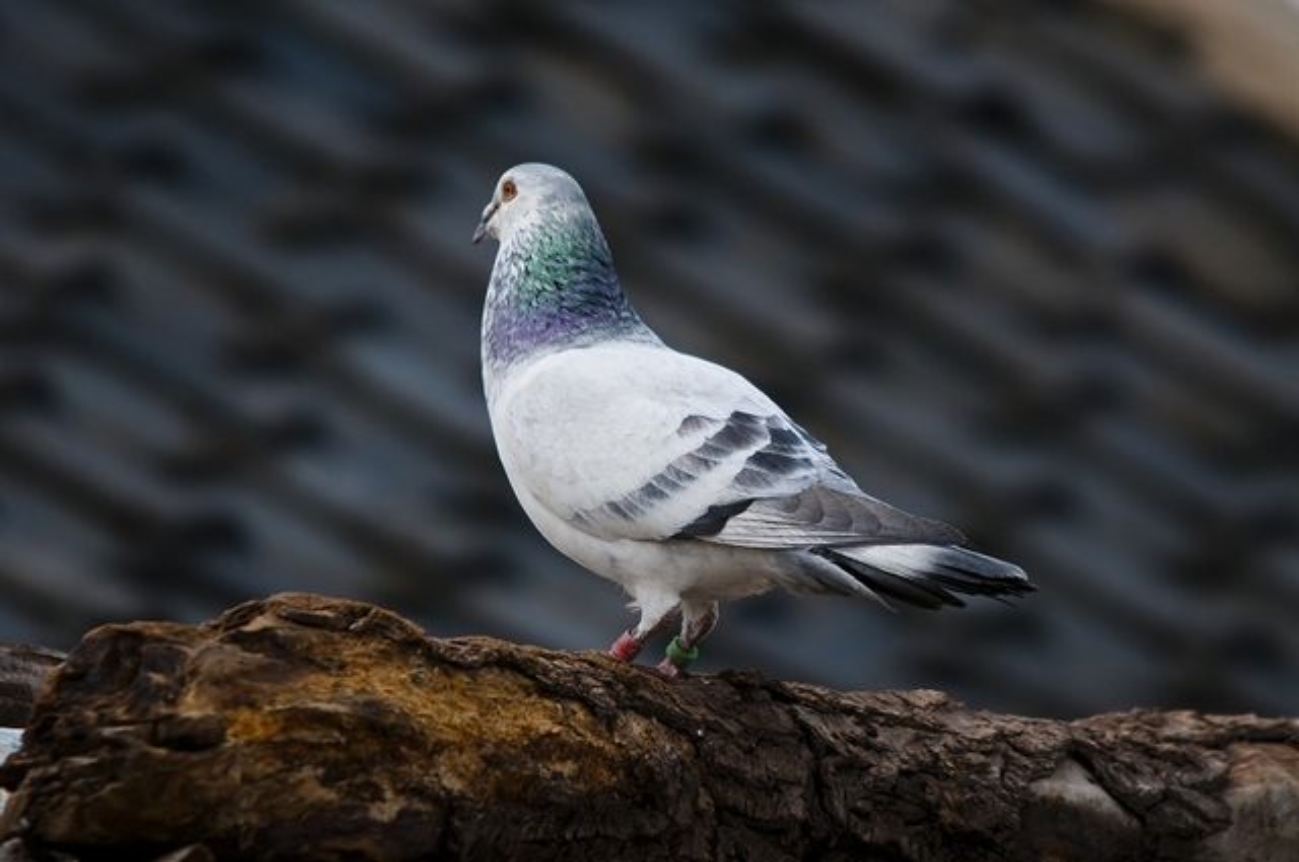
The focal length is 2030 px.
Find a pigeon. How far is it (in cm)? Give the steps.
Location: (672, 451)
Opposite edges: (473, 240), (961, 605)
Size in pixels = √((961 − 473)² + (605 − 240)²) = 609 px
True size ≈ 29.0 cm
Depth = focal length × true size / size in pixels = 2030 × 29.0 / 609 = 96.7 cm
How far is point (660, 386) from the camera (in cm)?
99.0
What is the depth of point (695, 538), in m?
0.936
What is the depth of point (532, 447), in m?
0.984
